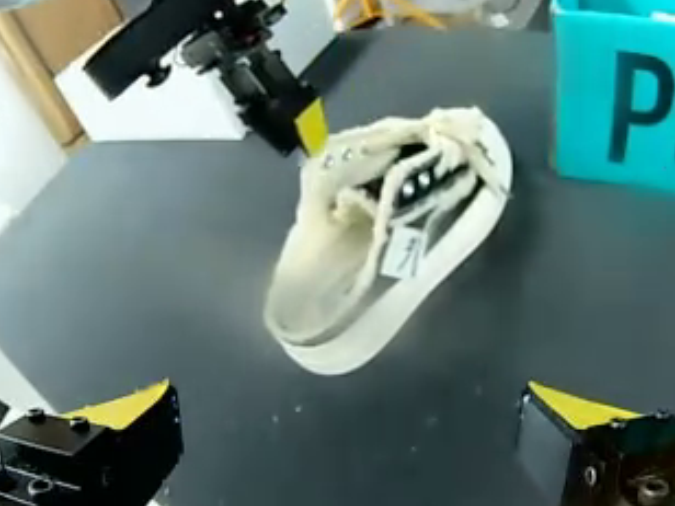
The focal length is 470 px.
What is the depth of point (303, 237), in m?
0.332
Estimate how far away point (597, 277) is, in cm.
30.5
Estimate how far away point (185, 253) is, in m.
0.445
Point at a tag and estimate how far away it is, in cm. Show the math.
Location: (402, 259)
Opposite edges: (395, 279), (411, 226)
Size in the image = sqrt((411 - 395)^2 + (279 - 226)^2) = 55 px
Real size: about 3.7 cm
Depth = focal length * real size / size in the image = 470 * 3.7 / 55 = 31.6 cm
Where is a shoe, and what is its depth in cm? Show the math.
Location: (402, 202)
Opposite edges: (307, 160), (438, 284)
Size in the image = sqrt((438 - 307)^2 + (284 - 160)^2) = 180 px
Real size: about 12.5 cm
Depth = focal length * real size / size in the image = 470 * 12.5 / 180 = 32.6 cm
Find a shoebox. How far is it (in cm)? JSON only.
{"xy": [660, 88], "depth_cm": 27.2}
